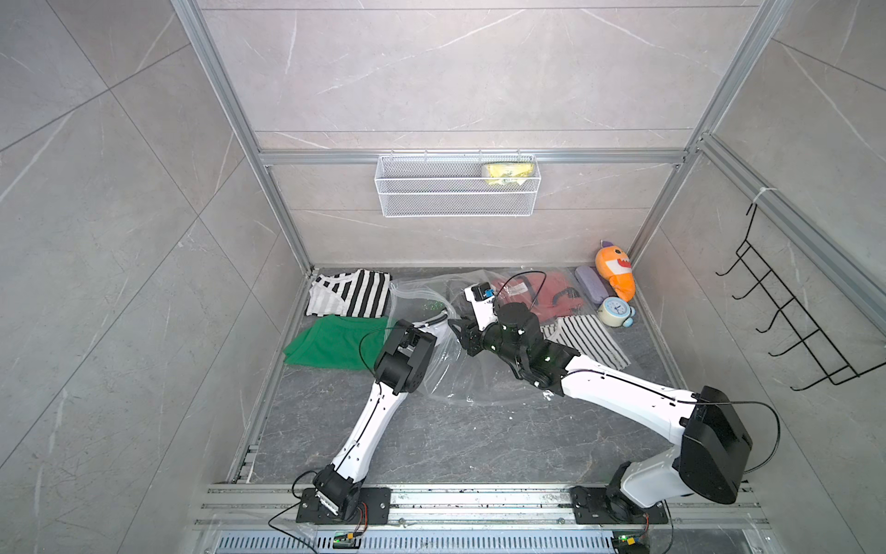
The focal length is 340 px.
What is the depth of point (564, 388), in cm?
56.9
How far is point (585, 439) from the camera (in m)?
0.85
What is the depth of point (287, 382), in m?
0.95
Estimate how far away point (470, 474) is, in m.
0.80
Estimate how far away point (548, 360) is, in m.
0.59
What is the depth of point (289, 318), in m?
1.15
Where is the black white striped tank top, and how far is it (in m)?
(362, 292), 1.143 m
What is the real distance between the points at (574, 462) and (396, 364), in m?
0.51
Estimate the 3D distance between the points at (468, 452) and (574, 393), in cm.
38.6
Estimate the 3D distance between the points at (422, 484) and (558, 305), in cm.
64.9
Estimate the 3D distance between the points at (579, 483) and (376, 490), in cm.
47.1
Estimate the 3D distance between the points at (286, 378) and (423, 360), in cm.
51.7
